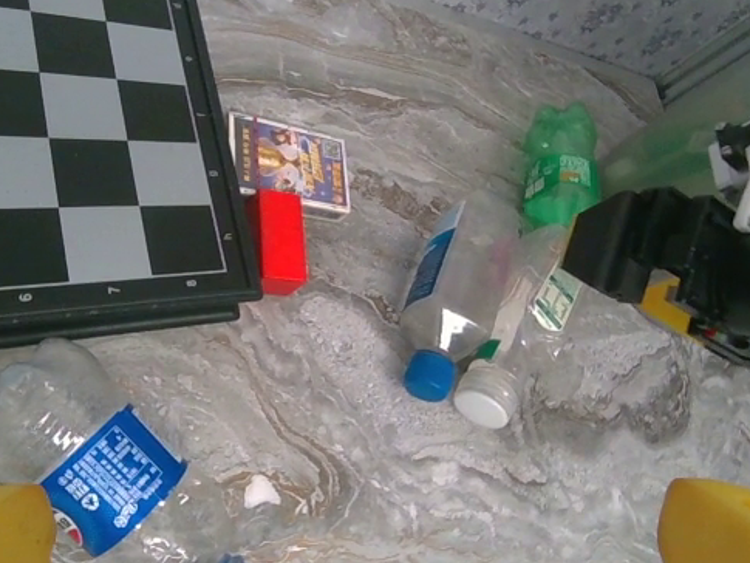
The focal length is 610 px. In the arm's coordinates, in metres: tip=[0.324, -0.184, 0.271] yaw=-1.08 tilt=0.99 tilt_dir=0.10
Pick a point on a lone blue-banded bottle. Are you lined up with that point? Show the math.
Lone blue-banded bottle: at (107, 481)
Going straight down, the gripper lands at: (108, 551)
Gap right in the picture ≈ -0.007 m
Gap up in the picture ≈ 0.027 m
Picture right, in the arm's axes = (cos(yaw), sin(yaw)) = (cos(-1.08), sin(-1.08)) = (0.471, -0.882)
Picture up, in the arm's axes = (-sin(yaw), cos(yaw)) = (0.882, 0.471)
Move = gap right × picture right + gap up × picture up = -0.007 × (0.471, -0.882) + 0.027 × (0.882, 0.471) = (0.021, 0.019) m
Goal = tip + move = (0.324, -0.184) + (0.021, 0.019) = (0.345, -0.165) m
Distance to move = √(0.021² + 0.019²) = 0.028 m
Lined up (within 0.02 m)? 0.028 ≥ 0.02, so no
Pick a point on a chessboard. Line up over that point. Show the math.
Chessboard: at (14, 102)
Going straight down, the gripper lands at: (108, 551)
Gap right in the picture ≈ -0.081 m
Gap up in the picture ≈ 0.210 m
Picture right, in the arm's axes = (cos(yaw), sin(yaw)) = (cos(-1.08), sin(-1.08)) = (0.471, -0.882)
Picture up, in the arm's axes = (-sin(yaw), cos(yaw)) = (0.882, 0.471)
Move = gap right × picture right + gap up × picture up = -0.081 × (0.471, -0.882) + 0.210 × (0.882, 0.471) = (0.147, 0.170) m
Goal = tip + move = (0.324, -0.184) + (0.147, 0.170) = (0.471, -0.014) m
Distance to move = √(0.147² + 0.170²) = 0.225 m
Lined up before the move (within 0.02 m)? 0.225 ≥ 0.02, so no
